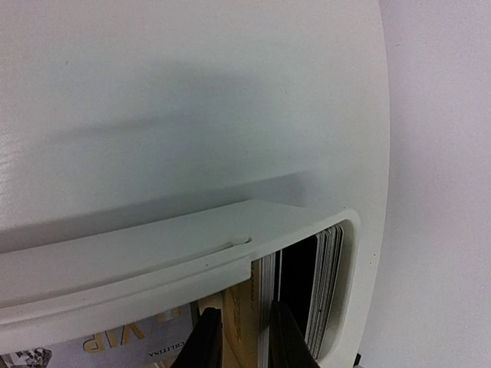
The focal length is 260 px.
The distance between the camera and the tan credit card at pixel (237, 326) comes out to 4 inches.
